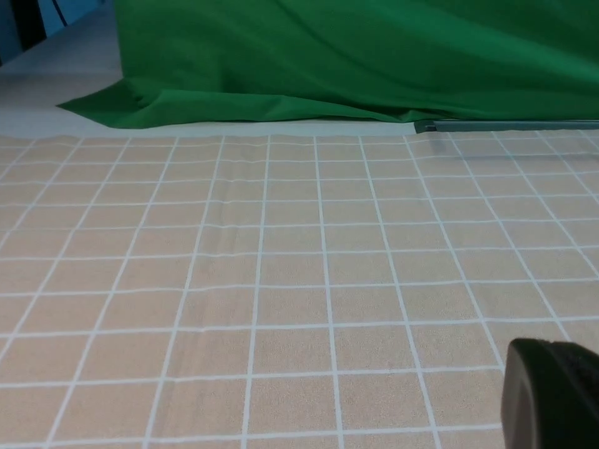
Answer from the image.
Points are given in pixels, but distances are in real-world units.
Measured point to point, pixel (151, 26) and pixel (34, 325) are 37.0 cm apart.
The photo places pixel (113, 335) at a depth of 34.6 cm.
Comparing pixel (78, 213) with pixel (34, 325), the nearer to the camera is pixel (34, 325).
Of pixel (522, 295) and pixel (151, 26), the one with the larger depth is pixel (151, 26).
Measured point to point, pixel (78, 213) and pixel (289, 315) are 21.3 cm apart.
